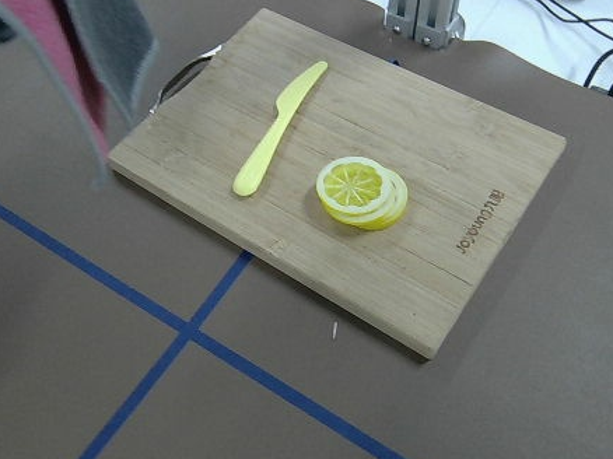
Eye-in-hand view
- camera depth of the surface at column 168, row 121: 0.593 meters.
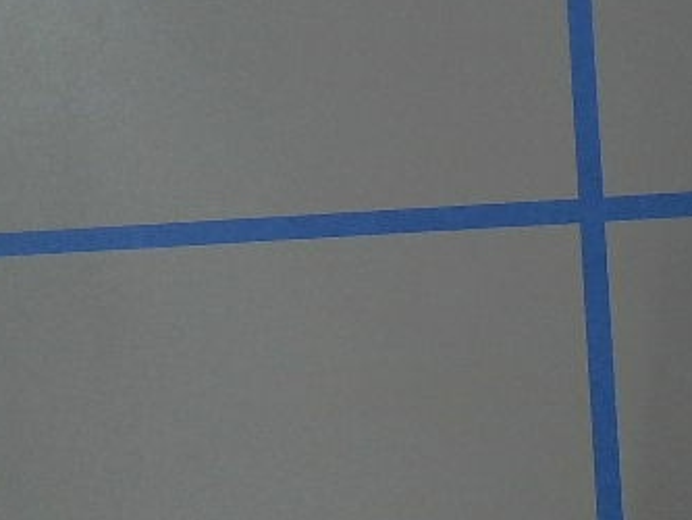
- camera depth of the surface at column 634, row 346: 0.368 meters.
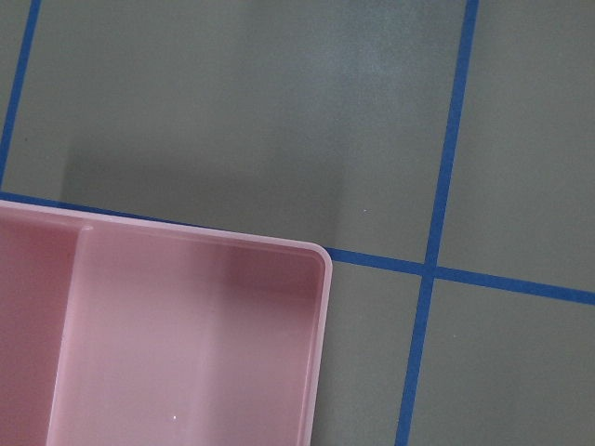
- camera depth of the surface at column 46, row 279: 0.361 meters.
